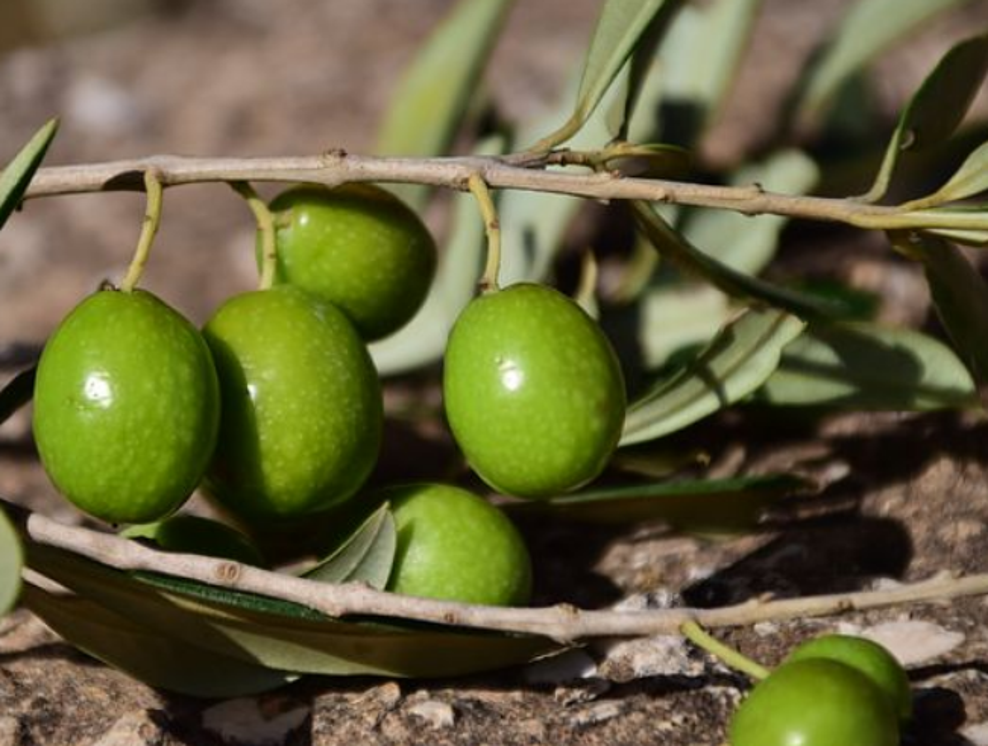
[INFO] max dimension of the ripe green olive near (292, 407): 0.023 m
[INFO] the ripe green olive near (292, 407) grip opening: 0.016 m
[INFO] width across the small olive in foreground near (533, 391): 0.017 m
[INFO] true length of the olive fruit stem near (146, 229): 0.013 m
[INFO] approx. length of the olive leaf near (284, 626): 0.053 m
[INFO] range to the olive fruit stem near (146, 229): 0.257 m
